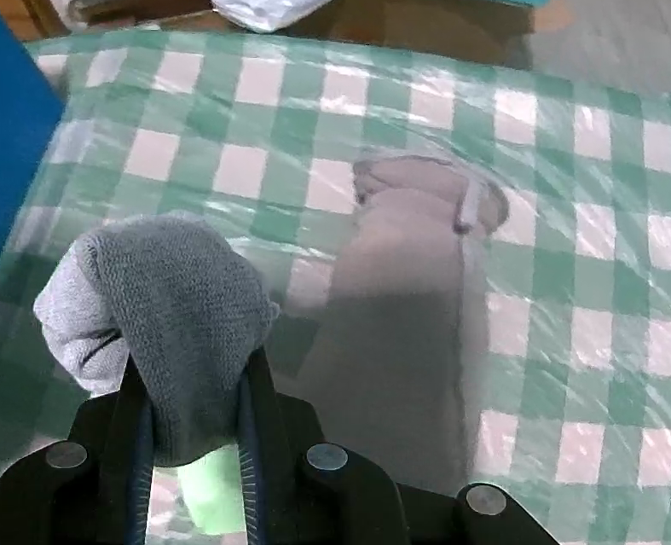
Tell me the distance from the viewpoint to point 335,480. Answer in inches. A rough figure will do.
Close to 3 inches.

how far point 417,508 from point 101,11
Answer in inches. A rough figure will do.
35 inches or so.

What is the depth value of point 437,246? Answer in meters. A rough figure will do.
I'd say 0.27 meters.

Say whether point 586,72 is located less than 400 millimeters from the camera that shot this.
No.

